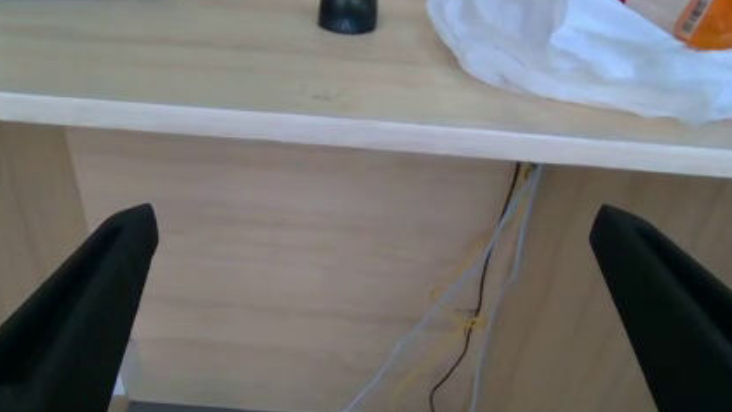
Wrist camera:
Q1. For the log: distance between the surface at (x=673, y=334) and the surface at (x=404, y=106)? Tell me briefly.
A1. Measured in 3D, the distance from the surface at (x=673, y=334) to the surface at (x=404, y=106) is 0.286 metres.

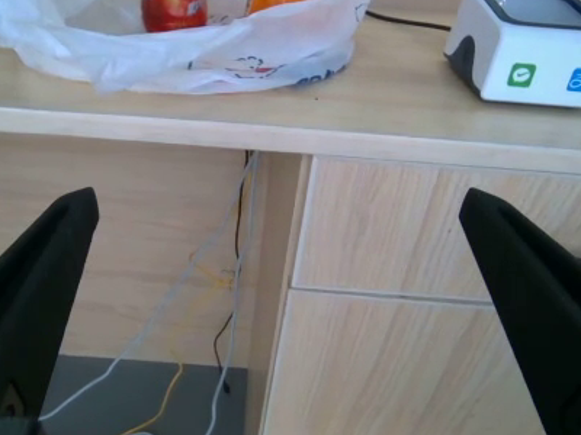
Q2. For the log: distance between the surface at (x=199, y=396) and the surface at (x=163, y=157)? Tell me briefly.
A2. Measured in 3D, the distance from the surface at (x=199, y=396) to the surface at (x=163, y=157) is 0.635 metres.

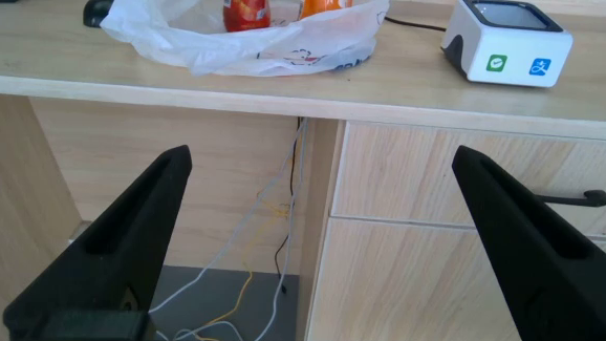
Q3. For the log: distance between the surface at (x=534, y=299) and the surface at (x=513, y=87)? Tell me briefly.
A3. Measured in 3D, the distance from the surface at (x=534, y=299) to the surface at (x=513, y=87) is 0.367 metres.

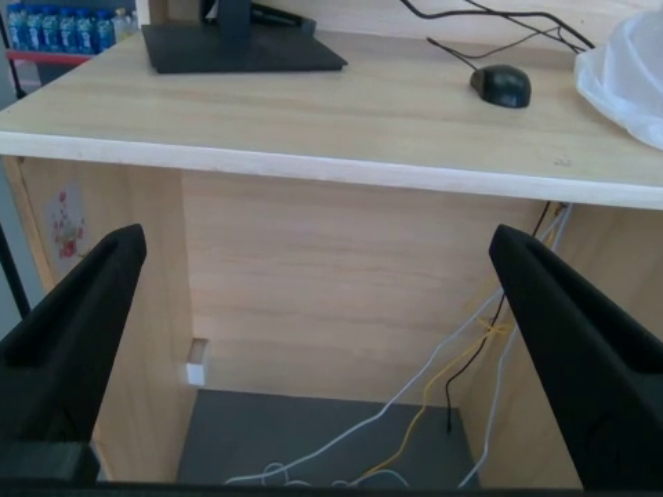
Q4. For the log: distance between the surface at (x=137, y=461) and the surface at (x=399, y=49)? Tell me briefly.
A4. Measured in 3D, the distance from the surface at (x=137, y=461) to the surface at (x=399, y=49) is 0.803 metres.

